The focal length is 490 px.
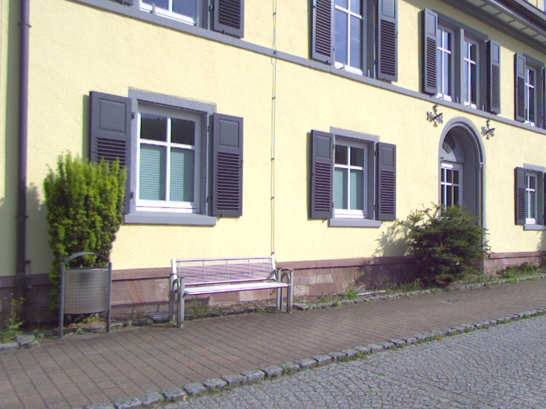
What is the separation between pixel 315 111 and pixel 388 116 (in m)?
1.98

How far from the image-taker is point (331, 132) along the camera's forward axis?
9264 millimetres

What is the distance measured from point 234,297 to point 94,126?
3163mm

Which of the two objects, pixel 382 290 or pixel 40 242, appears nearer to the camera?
pixel 40 242

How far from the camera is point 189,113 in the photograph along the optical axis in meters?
7.97

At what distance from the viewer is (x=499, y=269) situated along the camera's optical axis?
12.3 m

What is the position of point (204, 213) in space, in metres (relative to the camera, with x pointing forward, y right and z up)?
(7.90, -1.03, -0.14)

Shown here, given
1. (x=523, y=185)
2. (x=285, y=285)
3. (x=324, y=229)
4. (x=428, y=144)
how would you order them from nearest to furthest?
(x=285, y=285) < (x=324, y=229) < (x=428, y=144) < (x=523, y=185)

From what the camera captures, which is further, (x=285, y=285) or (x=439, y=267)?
(x=439, y=267)

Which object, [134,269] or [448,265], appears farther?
[448,265]

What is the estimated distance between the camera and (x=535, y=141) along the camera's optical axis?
1377 cm

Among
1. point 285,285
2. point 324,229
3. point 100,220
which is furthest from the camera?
point 324,229

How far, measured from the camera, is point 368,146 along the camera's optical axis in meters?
10.1

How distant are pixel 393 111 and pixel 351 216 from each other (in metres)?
2.34

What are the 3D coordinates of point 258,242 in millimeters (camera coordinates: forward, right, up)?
(8353, -218, -611)

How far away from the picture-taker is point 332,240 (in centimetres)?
927

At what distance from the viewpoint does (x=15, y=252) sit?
255 inches

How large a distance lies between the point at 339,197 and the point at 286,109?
2047 millimetres

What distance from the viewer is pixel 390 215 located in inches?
398

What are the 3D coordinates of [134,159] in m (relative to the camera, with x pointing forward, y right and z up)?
(7.31, -1.92, 0.61)

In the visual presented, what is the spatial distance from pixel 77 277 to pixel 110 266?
127 cm

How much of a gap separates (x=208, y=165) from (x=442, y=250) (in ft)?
16.2

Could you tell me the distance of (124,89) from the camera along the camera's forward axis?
7279mm
